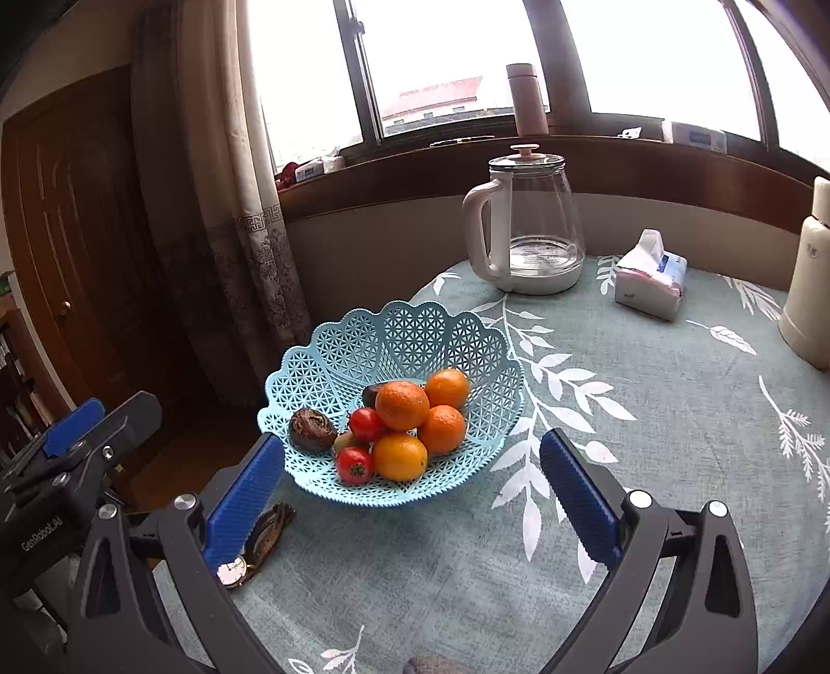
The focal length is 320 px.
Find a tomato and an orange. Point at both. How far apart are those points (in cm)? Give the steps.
Tomato: at (356, 466), depth ~ 21.1 cm
Orange: at (402, 403), depth ~ 22.9 cm
Difference across the image ~ 5.4 cm
Depth difference = 22.9 - 21.1 = 1.8 cm
Distance = sqrt(difference across the image**2 + depth difference**2) = sqrt(5.4**2 + 1.8**2) = 5.7 cm
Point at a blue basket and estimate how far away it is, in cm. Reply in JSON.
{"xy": [399, 342], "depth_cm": 33.6}
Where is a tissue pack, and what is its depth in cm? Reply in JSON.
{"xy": [649, 275], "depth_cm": 31.7}
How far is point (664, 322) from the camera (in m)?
0.31
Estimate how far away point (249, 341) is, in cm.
107.2
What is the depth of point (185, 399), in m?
1.41
